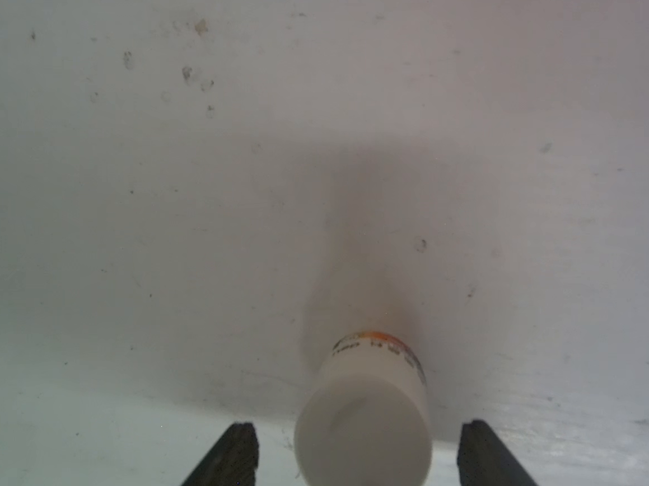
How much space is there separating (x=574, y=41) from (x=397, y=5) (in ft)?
0.170

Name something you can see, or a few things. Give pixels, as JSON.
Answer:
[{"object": "white-lidded paint can", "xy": [362, 453]}]

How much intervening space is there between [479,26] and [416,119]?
31 millimetres

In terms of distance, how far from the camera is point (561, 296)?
106 millimetres

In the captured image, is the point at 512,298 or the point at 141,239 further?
the point at 141,239

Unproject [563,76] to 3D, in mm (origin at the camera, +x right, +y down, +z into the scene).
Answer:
(69, -45, 100)

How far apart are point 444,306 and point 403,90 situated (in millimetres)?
63

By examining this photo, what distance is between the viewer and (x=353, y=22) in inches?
4.39

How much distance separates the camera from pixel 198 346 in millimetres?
133

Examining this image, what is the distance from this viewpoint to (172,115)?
128 mm

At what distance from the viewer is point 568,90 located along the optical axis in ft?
0.330

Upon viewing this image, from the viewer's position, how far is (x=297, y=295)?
0.408 ft

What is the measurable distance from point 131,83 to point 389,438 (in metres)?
0.128

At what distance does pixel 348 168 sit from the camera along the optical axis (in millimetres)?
117

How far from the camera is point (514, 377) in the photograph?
112 millimetres

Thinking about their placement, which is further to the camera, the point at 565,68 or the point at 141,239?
the point at 141,239

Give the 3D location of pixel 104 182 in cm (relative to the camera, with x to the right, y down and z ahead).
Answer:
(-7.4, -2.0, 13.5)
